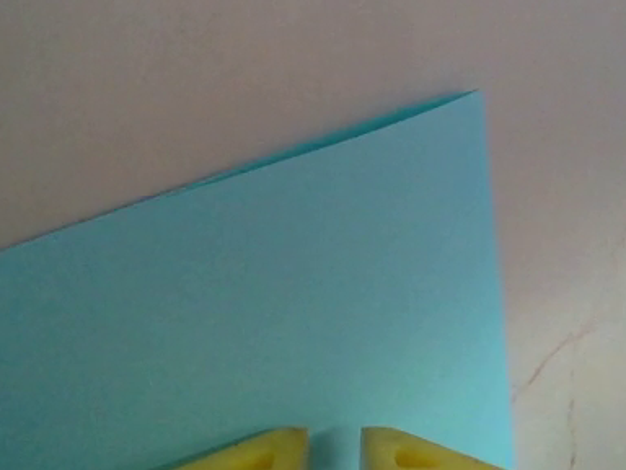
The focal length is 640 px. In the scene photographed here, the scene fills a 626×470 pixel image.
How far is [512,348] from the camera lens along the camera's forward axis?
0.424 feet

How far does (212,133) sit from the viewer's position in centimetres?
8.0

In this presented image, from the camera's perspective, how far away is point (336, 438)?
0.107 m

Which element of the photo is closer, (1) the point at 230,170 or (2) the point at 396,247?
(1) the point at 230,170

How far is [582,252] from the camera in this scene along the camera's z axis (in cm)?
13.5

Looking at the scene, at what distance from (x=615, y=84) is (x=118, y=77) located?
9.9 centimetres

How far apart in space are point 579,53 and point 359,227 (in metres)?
0.057

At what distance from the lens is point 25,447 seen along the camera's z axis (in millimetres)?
77

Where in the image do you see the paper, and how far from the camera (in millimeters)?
[225,322], 89 millimeters

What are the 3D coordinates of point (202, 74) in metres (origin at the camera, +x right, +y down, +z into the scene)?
(-0.013, -0.019, 0.077)

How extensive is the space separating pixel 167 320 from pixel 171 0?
0.129 feet

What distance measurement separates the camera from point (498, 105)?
10.8 centimetres

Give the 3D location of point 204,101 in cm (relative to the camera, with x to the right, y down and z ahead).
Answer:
(-1.3, -1.6, 7.8)

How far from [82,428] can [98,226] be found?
26mm

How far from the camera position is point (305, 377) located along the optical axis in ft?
0.326

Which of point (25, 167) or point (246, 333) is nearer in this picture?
point (25, 167)

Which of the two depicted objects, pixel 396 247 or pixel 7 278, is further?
pixel 396 247

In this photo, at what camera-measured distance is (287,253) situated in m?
0.091
